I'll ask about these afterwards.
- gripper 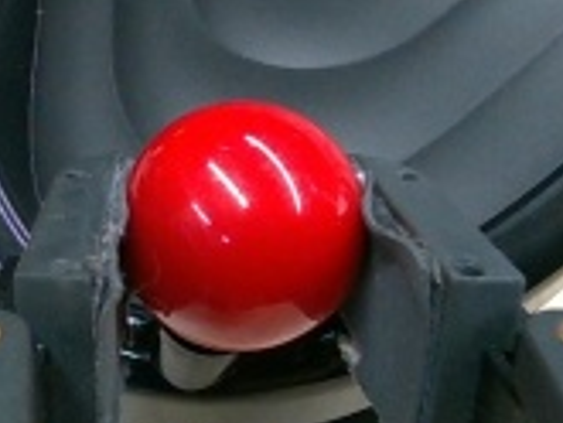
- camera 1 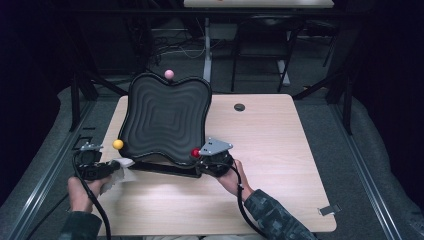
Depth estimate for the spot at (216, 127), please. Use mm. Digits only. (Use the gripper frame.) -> 94
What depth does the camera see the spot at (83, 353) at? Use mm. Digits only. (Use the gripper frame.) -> 74
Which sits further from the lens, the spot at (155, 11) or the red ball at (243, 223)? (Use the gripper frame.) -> spot at (155, 11)
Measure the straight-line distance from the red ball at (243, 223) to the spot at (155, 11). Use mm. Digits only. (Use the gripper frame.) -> 96
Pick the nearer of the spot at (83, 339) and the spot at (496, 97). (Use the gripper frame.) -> spot at (83, 339)
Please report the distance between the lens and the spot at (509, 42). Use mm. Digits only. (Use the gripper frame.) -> 155
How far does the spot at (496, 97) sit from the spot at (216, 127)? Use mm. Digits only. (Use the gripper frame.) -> 76
